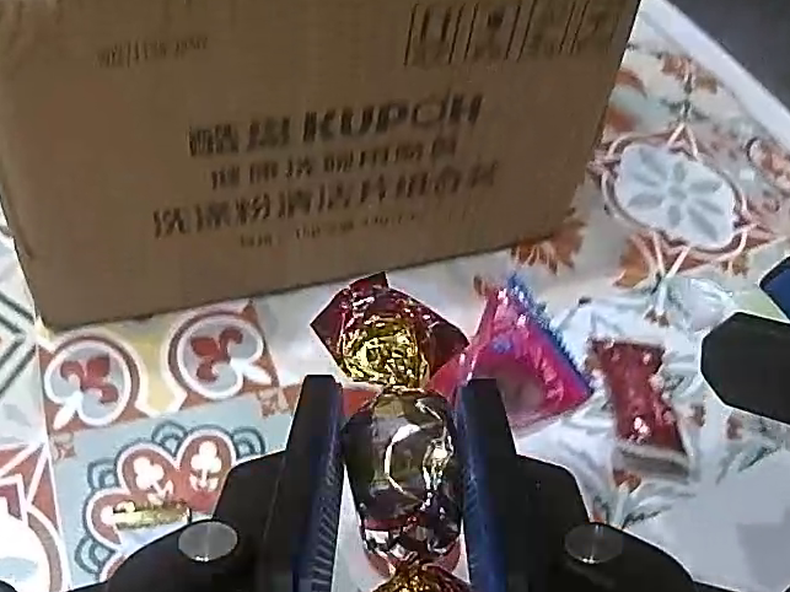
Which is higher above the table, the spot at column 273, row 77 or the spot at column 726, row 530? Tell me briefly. The spot at column 273, row 77 is higher.
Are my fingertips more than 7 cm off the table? yes
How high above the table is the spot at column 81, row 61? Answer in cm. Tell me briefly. Its height is 12.6 cm.
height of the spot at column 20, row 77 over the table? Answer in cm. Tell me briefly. Its height is 12.4 cm.
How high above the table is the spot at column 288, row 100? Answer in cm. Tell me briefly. Its height is 10.1 cm.
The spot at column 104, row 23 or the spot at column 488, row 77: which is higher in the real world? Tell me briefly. The spot at column 104, row 23 is higher.
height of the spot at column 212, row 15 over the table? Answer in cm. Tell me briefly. It's 13.6 cm up.
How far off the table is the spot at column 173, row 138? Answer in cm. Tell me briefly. Its height is 9.3 cm.
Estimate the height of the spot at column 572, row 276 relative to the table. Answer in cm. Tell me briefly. Its height is 0.0 cm.
